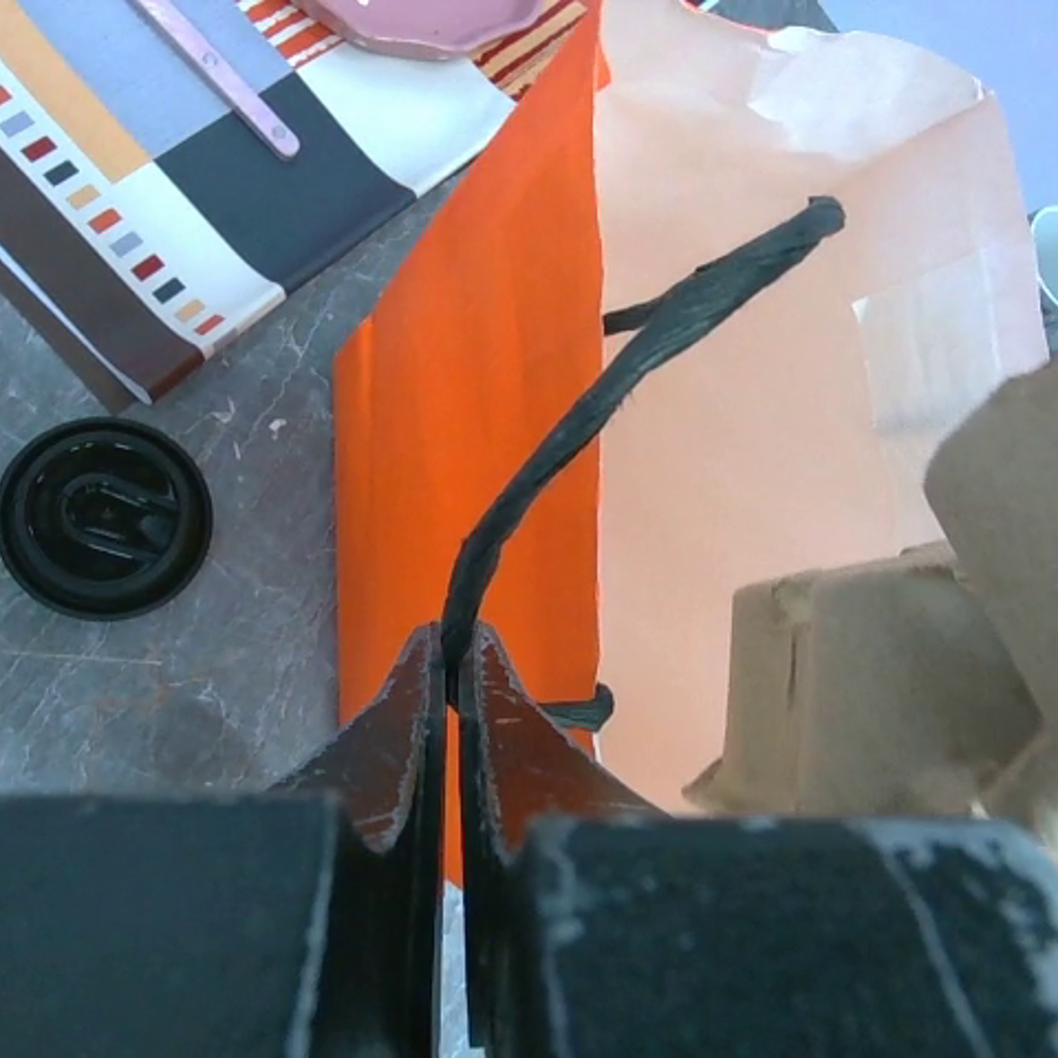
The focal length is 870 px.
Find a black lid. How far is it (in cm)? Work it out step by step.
Pixel: (102, 516)
Opposite edges: (102, 419), (102, 620)
Span in the image = 620 − 419 = 201 px
Real span ≈ 8.8 cm
Distance = focal length × real span / span in the image = 870 × 8.8 / 201 = 38.1 cm
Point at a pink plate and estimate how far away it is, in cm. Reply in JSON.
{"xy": [459, 34], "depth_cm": 47.4}
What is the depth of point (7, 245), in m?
0.38
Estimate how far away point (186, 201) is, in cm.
41.3
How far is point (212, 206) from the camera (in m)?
0.42
